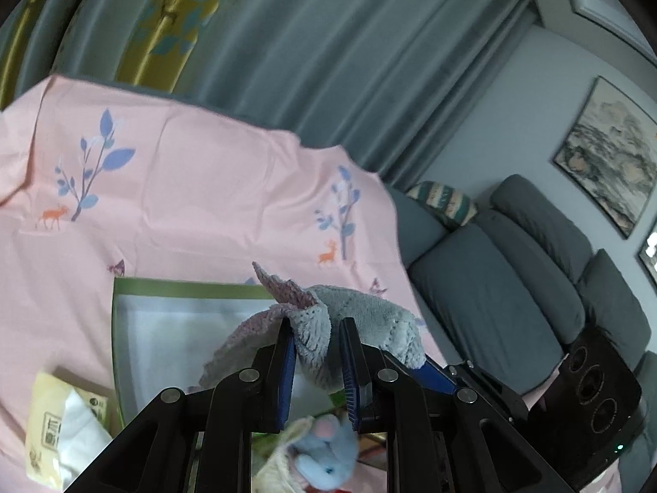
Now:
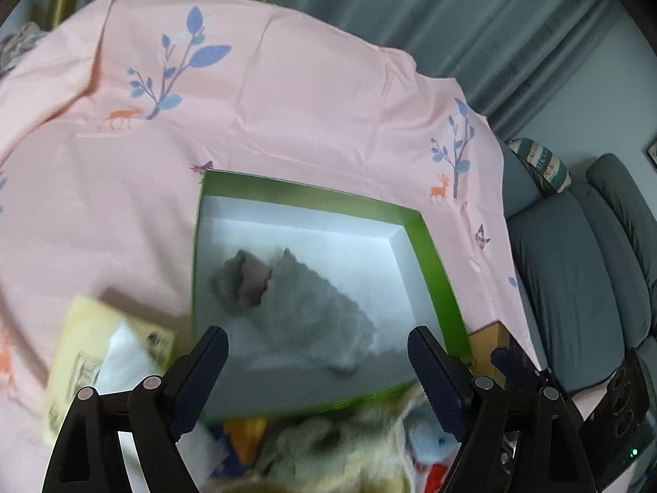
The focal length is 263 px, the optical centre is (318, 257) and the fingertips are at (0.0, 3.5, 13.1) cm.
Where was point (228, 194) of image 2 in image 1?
[134, 293]
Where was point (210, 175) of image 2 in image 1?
[118, 281]
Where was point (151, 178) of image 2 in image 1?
[78, 277]
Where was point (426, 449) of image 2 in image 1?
[320, 476]
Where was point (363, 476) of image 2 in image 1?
out of view
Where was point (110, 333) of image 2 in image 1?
[64, 398]
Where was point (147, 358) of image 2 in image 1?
[91, 414]
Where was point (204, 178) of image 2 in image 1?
[114, 283]
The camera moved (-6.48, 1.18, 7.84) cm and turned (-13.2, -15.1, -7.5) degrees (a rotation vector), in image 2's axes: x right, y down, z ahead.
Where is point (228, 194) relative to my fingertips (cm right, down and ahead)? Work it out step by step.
Same point in image 1: (134, 293)
Lens distortion: too large to triangulate
Depth by eye ≈ 24.1 cm
Right of the camera ≈ -8.8 cm
Down from the camera ≈ -6.1 cm
From the fingertips = (right, down, depth) - fingertips = (-8.8, -6.1, 24.1) - (0.0, 3.5, 13.1) = (-8.8, -9.6, 11.0) cm
Between the fingers? no
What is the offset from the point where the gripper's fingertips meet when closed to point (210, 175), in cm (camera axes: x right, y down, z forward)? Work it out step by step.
Same point in image 1: (118, 281)
Lens distortion: too large to triangulate
Depth by eye ≈ 21.3 cm
Right of the camera ≈ -9.7 cm
Down from the camera ≈ -7.3 cm
From the fingertips = (right, down, depth) - fingertips = (-9.7, -7.3, 21.3) - (0.0, 3.5, 13.1) = (-9.7, -10.8, 8.2) cm
Between the fingers? no
